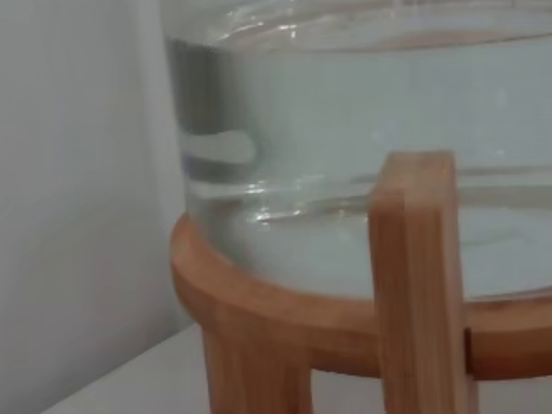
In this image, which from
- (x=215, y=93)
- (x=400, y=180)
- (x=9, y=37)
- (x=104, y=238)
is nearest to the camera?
(x=400, y=180)

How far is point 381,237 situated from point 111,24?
259 mm

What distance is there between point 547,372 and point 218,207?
89 millimetres

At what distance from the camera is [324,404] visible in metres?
0.403

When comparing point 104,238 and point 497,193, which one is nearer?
point 497,193

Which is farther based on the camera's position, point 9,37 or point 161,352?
point 161,352

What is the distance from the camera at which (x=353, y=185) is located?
236 mm

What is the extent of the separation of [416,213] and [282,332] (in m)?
0.062

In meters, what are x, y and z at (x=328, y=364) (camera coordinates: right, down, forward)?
(0.012, 0.036, 0.238)

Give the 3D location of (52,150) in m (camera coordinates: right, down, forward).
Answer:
(-0.091, -0.023, 0.412)

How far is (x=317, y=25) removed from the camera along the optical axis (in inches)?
9.06

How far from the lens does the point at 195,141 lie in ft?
0.857

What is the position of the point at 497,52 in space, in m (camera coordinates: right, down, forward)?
(0.048, -0.034, 0.223)

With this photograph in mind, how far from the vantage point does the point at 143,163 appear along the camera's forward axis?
17.92 inches

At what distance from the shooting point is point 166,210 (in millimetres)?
473

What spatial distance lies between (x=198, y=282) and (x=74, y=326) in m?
0.185

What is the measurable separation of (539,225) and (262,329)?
0.226 ft

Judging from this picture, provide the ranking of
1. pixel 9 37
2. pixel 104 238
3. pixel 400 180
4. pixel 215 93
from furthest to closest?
1. pixel 104 238
2. pixel 9 37
3. pixel 215 93
4. pixel 400 180

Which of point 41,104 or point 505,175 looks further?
point 41,104

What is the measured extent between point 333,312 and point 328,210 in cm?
2.4

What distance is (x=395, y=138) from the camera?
0.229 metres

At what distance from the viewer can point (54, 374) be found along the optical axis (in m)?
0.433

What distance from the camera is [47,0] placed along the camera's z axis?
1.301 feet
